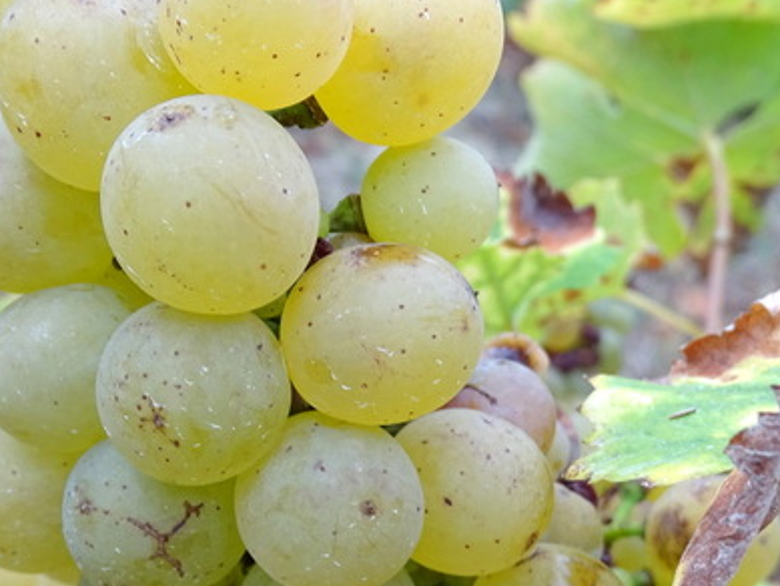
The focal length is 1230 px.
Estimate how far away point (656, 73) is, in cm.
23.3
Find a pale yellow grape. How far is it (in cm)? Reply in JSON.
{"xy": [209, 205], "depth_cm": 8.2}
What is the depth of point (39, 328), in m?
0.095
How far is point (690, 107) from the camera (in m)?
0.238
